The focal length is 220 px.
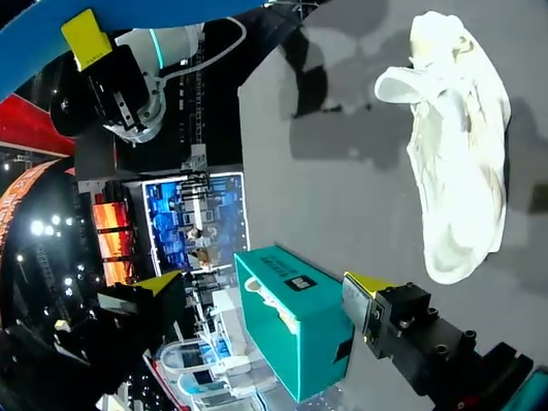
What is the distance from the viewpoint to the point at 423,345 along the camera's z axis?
0.044 m

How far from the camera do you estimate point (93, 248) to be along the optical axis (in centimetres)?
460.4

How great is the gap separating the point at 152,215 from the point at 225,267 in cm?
272.4

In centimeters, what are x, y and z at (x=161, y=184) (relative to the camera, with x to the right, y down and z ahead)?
(-334.0, -60.4, 586.9)

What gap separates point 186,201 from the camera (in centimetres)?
620.0

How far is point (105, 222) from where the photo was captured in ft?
15.896

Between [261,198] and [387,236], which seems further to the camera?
[261,198]

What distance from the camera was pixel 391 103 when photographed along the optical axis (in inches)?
10.32

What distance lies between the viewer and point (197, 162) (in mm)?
2207

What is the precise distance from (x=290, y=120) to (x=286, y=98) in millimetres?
64

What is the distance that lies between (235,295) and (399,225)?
5.424 meters

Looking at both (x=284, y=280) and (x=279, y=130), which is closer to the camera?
(x=284, y=280)

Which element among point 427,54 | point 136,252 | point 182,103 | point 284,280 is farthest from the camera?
point 136,252

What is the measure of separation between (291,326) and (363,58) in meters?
0.752

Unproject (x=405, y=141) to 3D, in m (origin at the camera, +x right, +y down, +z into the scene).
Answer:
(0.185, -0.087, 0.258)

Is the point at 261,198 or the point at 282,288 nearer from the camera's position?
the point at 282,288

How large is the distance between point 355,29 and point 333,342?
1.956ft

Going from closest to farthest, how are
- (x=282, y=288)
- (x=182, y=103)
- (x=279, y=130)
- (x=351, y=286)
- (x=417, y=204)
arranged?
(x=351, y=286) → (x=417, y=204) → (x=282, y=288) → (x=279, y=130) → (x=182, y=103)

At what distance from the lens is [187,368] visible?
461.9 centimetres

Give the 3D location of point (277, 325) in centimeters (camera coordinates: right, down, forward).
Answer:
(1.1, 42.3, 68.5)

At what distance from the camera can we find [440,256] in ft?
0.471

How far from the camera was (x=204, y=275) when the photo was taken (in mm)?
6091

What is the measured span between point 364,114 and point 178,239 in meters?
6.708
